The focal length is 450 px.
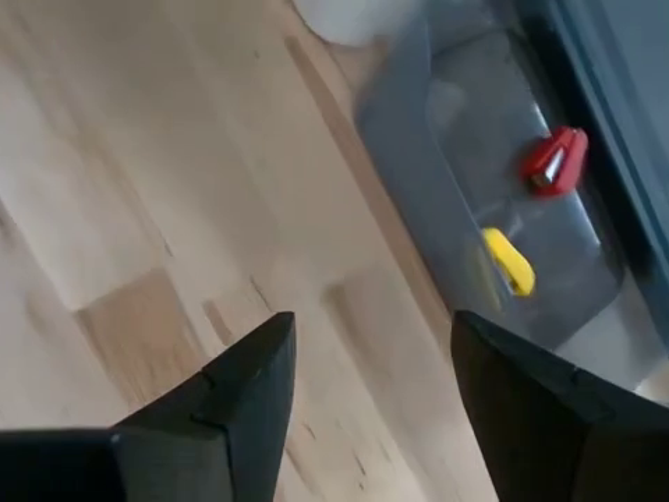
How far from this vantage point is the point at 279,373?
0.087 m

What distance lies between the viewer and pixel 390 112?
226 mm

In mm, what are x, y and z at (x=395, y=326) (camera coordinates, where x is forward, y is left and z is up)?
(222, -30, -37)

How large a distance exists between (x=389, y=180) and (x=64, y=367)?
0.161 metres

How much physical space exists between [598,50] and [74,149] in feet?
0.851

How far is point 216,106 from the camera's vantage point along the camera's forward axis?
19.8cm

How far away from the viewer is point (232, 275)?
19.6cm

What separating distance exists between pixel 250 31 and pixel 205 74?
1.19 inches

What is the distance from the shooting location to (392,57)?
0.227 metres

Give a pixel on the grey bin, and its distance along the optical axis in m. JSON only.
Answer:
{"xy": [496, 209], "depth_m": 0.244}

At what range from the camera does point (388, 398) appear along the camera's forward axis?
21.8 centimetres

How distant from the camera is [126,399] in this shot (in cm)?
17.9

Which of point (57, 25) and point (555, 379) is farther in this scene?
point (57, 25)

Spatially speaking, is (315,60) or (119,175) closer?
(119,175)

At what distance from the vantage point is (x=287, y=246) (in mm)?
205

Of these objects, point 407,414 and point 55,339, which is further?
point 407,414

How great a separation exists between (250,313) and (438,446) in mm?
118

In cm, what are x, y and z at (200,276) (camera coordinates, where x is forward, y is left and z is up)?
(19.2, 5.7, -1.1)
